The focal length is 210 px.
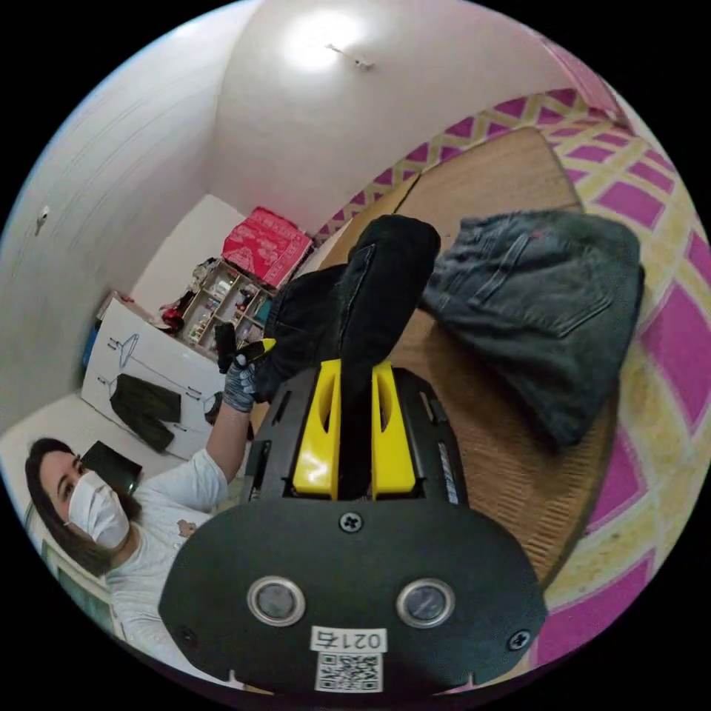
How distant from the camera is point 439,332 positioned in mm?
449

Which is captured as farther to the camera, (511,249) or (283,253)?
(283,253)

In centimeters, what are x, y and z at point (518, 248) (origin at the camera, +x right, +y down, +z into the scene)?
(26.6, -18.6, 25.4)

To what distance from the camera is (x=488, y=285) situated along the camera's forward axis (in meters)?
0.287

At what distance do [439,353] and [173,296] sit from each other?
12.547 feet

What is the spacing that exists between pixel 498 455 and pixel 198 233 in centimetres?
424.4

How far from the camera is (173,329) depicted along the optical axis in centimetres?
230.1

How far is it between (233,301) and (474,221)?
341.3 cm

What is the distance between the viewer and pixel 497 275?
28.1cm

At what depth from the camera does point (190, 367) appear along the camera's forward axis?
223.8 cm

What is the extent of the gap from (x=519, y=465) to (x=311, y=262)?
114.16 inches

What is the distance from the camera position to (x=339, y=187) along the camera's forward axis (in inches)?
73.02

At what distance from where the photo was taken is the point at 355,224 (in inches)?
72.67

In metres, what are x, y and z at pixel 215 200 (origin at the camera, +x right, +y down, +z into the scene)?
(-2.441, -2.790, 2.490)

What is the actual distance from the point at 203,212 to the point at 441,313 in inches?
166.76

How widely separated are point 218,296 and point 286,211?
1.617 m

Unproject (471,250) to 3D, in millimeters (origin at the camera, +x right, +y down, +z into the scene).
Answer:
(218, -212, 334)

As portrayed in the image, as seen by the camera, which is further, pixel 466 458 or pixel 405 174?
pixel 405 174

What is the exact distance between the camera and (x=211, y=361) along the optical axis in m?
2.391

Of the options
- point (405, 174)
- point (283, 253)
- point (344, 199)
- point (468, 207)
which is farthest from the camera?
point (283, 253)

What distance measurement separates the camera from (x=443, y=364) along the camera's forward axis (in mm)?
401

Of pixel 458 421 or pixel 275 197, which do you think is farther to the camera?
pixel 275 197

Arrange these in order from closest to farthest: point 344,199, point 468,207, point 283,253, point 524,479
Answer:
point 524,479, point 468,207, point 344,199, point 283,253
